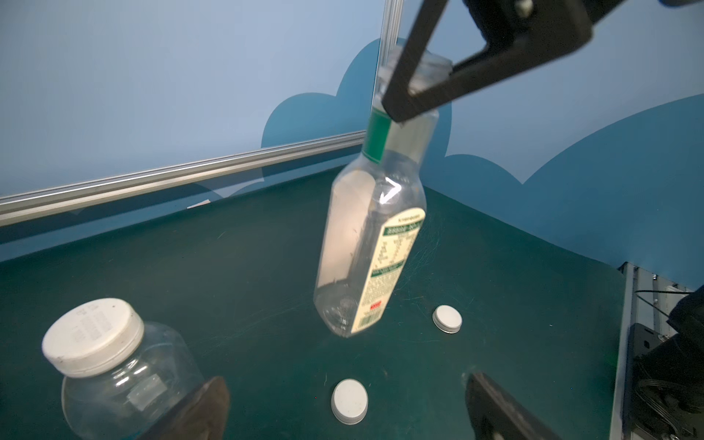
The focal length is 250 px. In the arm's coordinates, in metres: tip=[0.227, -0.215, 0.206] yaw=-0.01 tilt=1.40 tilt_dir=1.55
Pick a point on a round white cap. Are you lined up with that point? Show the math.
Round white cap: pixel (94, 336)
Where the gripper would land, going straight down: below the picture
Offset right in the picture ≈ -0.128 m
Offset up in the picture ≈ 0.027 m
Picture right, in the arm's axes = (cos(yaw), sin(yaw)) = (cos(-0.01), sin(-0.01)) = (1.000, -0.010)
Picture up, in the arm's axes = (-sin(yaw), cos(yaw)) = (0.010, 1.000)
Move = offset right × picture right + offset up × picture up = -0.128 × (1.000, -0.010) + 0.027 × (0.010, 1.000) = (-0.128, 0.028) m
Target = tip + move = (0.227, -0.215) + (-0.128, 0.028) = (0.099, -0.187) m
Distance to move = √((-0.128)² + 0.028²) = 0.131 m
Lined up (within 0.02 m)? 0.131 ≥ 0.02, so no
